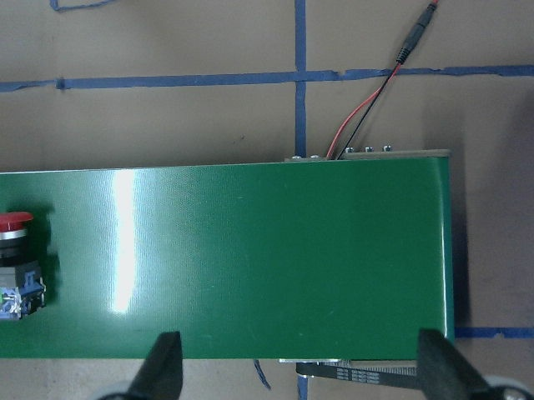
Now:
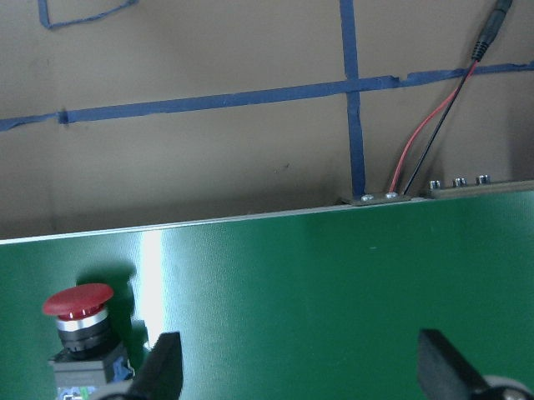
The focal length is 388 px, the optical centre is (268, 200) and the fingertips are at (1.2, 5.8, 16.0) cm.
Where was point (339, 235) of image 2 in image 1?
[268, 184]
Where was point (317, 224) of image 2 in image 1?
[250, 173]
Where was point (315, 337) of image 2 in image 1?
[243, 268]
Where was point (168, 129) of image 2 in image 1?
[147, 100]
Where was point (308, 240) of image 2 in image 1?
[243, 186]
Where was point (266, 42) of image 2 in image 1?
[233, 36]
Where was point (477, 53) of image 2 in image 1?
[400, 57]
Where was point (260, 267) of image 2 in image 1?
[201, 207]
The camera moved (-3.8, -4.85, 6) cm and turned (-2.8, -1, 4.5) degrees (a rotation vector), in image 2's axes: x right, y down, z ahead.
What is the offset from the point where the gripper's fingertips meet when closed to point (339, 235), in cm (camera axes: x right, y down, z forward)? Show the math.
Match in image 1: (268, 184)
Lens distortion: small
Without the rotation = (268, 184) rotated by (2.8, 1, -4.5) degrees = (273, 165)
Shift in y = 165 - 235 = -70 px
Pixels from centre = 165 - 200 = -35 px
Depth = (focal length * move down - pixels from centre * move ahead) / shift = (388 * (-4.85) - (-35) * 6) / (-70) = (-1881.8 - (-210)) / (-70) = -1671.8 / (-70) = 23.9 cm
Right of the camera = (x - centre x) * depth / focal length = (339 - 268) * 23.9 / 388 = 4.4 cm
Down from the camera = (y - centre y) * depth / focal length = (235 - 200) * 23.9 / 388 = 2.2 cm
Offset = (right, down, depth) - fingertips = (4.4, 2.2, 23.9) - (1.2, 5.8, 16.0) = (3.2, -3.6, 7.9) cm
Would the fingertips close on that exact spot? no
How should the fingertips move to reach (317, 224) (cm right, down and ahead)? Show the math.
Match in image 1: (250, 173)
Lens distortion: small
Without the rotation = (250, 173) rotated by (2.8, 1, -4.5) degrees = (254, 155)
Shift in y = 155 - 224 = -69 px
Pixels from centre = 155 - 200 = -45 px
Depth = (focal length * move down - pixels from centre * move ahead) / shift = (388 * (-4.85) - (-45) * 6) / (-69) = (-1881.8 - (-270)) / (-69) = -1611.8 / (-69) = 23.4 cm
Right of the camera = (x - centre x) * depth / focal length = (317 - 268) * 23.4 / 388 = 3.0 cm
Down from the camera = (y - centre y) * depth / focal length = (224 - 200) * 23.4 / 388 = 1.4 cm
Offset = (right, down, depth) - fingertips = (3.0, 1.4, 23.4) - (1.2, 5.8, 16.0) = (1.8, -4.4, 7.4) cm
Would the fingertips close on that exact spot? no
